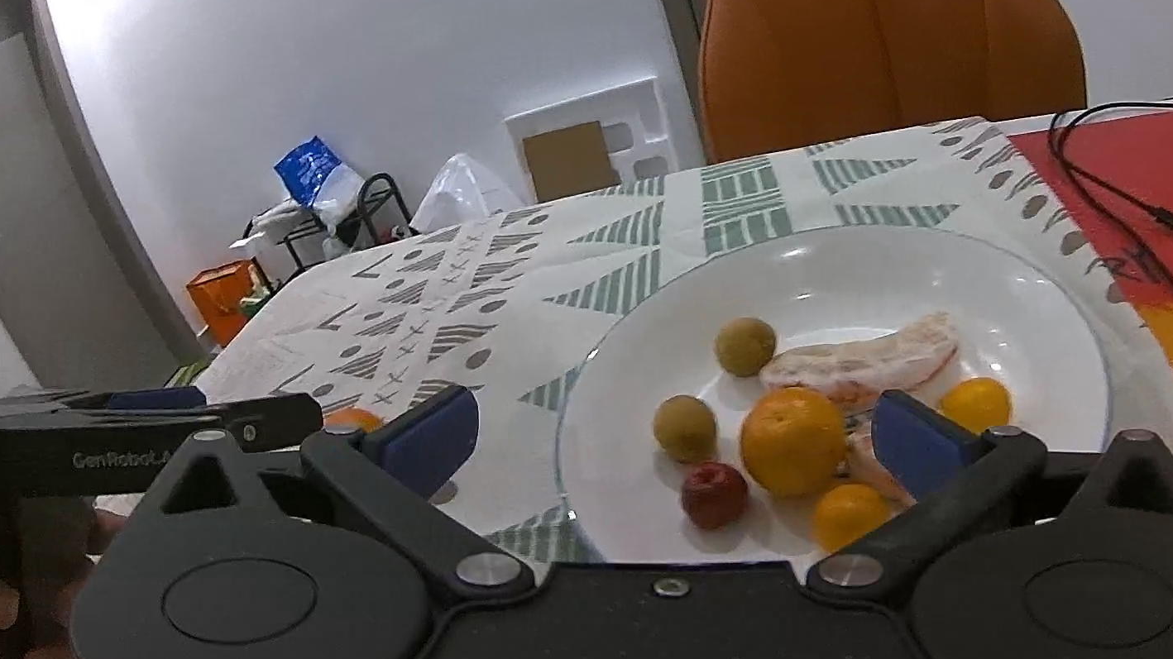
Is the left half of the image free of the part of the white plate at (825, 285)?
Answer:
Yes
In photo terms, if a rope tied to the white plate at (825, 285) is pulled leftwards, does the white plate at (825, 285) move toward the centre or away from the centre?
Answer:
Toward the centre
